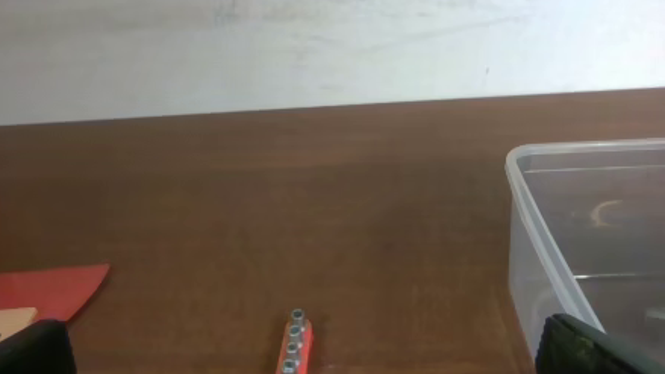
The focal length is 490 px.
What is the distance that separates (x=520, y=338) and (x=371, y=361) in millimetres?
91

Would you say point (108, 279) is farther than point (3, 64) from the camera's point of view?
No

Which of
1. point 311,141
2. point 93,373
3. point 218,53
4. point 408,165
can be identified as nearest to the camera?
point 93,373

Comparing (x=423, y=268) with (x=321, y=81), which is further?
(x=321, y=81)

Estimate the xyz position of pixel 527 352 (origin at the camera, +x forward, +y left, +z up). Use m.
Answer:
(0.294, -0.113, -0.096)

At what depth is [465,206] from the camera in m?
0.424

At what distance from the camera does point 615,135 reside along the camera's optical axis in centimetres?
51.3

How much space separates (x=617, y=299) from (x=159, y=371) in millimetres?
291

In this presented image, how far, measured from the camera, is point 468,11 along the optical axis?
57.0 centimetres

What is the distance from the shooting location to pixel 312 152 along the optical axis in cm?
53.2

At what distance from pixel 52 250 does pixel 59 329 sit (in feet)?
1.207

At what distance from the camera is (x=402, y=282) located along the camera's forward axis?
35.0cm

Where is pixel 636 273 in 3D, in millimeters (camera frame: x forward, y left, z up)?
(342, -205, -58)

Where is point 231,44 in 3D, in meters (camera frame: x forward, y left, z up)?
(0.597, 0.126, 0.176)

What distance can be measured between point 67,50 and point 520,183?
58.2 centimetres

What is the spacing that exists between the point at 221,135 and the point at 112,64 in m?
0.181

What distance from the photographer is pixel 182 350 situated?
12.15 inches

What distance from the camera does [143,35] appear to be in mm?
594

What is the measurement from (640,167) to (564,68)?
344mm

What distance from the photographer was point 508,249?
37.4 cm

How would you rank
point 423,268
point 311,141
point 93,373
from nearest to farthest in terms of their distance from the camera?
1. point 93,373
2. point 423,268
3. point 311,141

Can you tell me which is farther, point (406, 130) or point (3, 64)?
point (3, 64)

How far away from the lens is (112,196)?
18.87 inches
